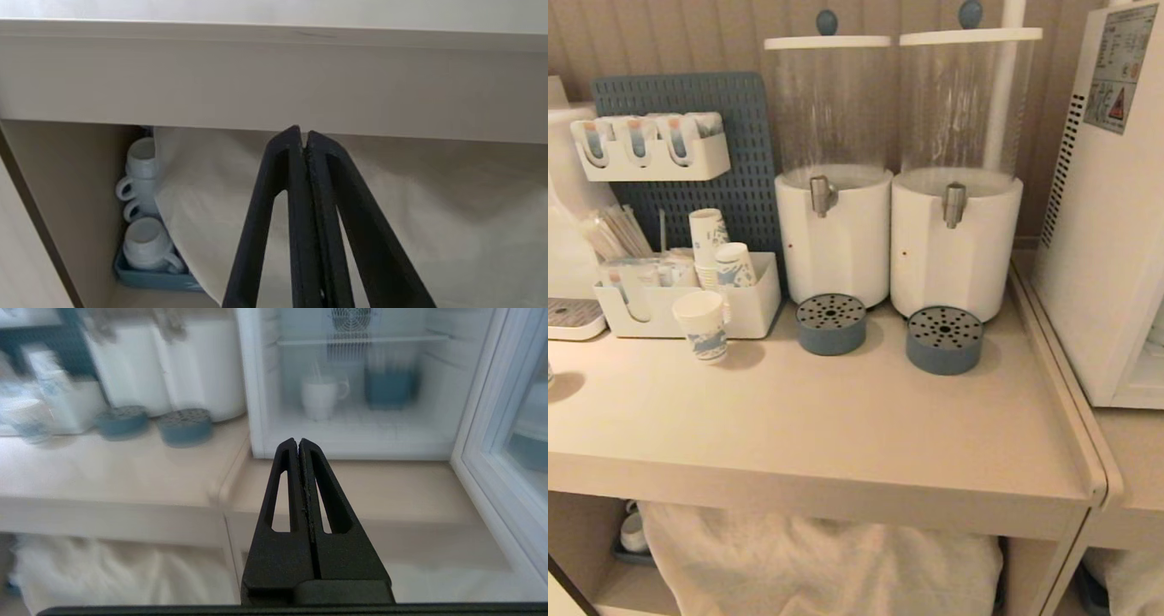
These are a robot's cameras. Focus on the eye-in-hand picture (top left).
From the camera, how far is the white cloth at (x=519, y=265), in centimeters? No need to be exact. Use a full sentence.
The z-distance from the camera to the white cloth at (x=519, y=265) is 68 centimeters.
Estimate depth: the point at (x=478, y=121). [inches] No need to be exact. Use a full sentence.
Seen from the camera, the point at (x=478, y=121) lies at a depth of 18 inches.
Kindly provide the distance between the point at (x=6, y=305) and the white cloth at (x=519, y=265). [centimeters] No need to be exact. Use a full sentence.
The segment joining the point at (x=6, y=305) and the white cloth at (x=519, y=265) has a length of 65 centimeters.
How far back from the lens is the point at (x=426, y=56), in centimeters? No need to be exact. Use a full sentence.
The depth of the point at (x=426, y=56) is 41 centimeters.
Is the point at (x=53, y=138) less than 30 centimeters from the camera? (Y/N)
N.
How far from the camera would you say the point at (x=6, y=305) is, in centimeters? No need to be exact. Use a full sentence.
From the viewpoint of this photo, the point at (x=6, y=305) is 71 centimeters away.
